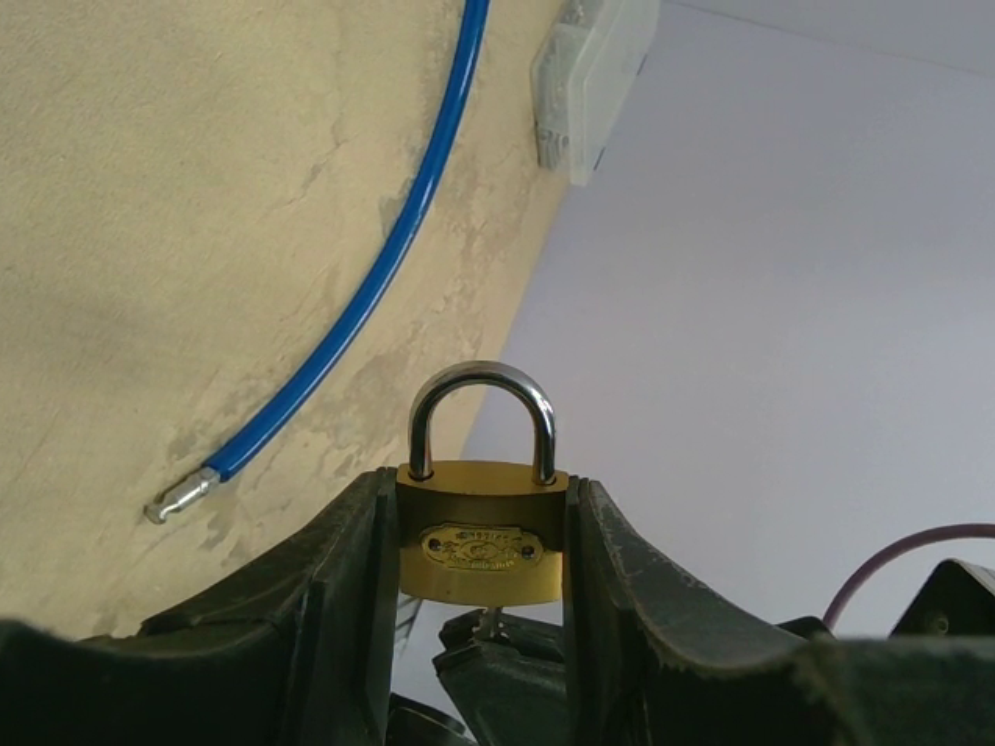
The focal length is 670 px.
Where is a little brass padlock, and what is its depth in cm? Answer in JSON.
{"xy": [480, 507], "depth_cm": 13.2}
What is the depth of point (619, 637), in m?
0.07
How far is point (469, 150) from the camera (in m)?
0.45
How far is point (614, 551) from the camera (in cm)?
9.7
